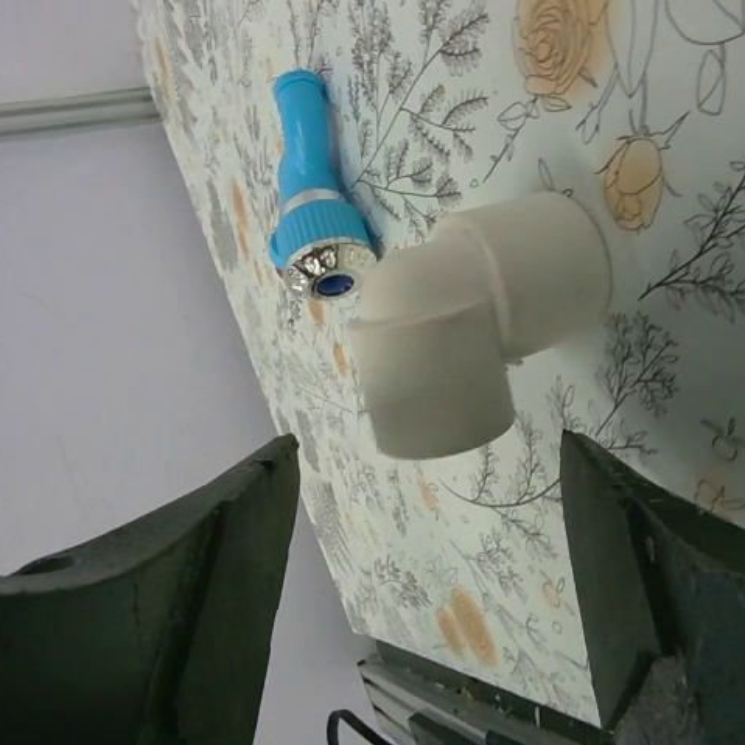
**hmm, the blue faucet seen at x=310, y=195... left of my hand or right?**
left

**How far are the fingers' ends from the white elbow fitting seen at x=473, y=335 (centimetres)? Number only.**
3.7

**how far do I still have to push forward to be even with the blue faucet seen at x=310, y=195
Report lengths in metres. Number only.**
0.133

